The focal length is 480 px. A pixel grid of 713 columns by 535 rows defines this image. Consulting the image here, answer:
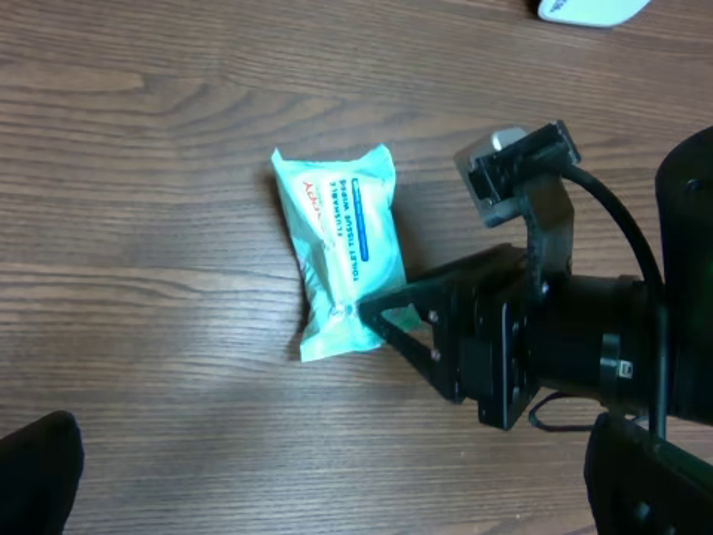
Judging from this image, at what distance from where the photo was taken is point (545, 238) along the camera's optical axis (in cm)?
21.0

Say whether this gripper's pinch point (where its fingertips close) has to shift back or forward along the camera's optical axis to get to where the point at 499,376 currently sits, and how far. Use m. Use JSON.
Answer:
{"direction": "forward", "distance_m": 0.120}

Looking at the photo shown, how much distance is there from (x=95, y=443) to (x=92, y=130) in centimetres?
18.3

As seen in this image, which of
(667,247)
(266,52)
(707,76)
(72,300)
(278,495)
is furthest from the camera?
(707,76)

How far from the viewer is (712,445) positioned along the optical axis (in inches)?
15.21

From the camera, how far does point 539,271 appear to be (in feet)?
0.703

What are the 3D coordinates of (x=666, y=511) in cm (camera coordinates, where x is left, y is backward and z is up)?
(-4.4, -7.1, -3.5)

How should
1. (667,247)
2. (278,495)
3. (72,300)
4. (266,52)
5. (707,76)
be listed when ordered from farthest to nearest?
(707,76)
(266,52)
(278,495)
(72,300)
(667,247)

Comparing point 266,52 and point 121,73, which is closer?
point 121,73

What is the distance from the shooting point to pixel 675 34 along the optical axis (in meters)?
0.434

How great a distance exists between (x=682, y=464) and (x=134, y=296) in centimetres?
27.0

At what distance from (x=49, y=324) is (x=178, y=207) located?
9.9cm

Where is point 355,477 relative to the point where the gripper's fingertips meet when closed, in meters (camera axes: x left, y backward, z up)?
(-0.006, -0.207, -0.098)

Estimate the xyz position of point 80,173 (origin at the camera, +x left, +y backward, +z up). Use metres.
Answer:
(0.163, -0.274, 0.056)

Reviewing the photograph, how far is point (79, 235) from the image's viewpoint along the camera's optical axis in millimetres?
270

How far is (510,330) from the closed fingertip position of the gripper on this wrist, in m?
0.140

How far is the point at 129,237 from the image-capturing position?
0.278 metres

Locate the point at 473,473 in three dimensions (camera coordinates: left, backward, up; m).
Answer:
(-0.077, -0.326, -0.137)

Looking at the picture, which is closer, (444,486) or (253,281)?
(253,281)

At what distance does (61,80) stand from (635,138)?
0.423 m

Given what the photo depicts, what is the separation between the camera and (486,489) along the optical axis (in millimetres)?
327

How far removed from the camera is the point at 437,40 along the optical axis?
0.359 m

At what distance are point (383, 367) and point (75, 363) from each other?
7.27 inches

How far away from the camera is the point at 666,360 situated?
186 mm

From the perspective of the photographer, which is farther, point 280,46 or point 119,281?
point 280,46

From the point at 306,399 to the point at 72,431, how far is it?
222 mm

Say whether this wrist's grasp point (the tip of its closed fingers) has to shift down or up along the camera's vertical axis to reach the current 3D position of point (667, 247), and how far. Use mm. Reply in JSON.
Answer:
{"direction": "up", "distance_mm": 41}
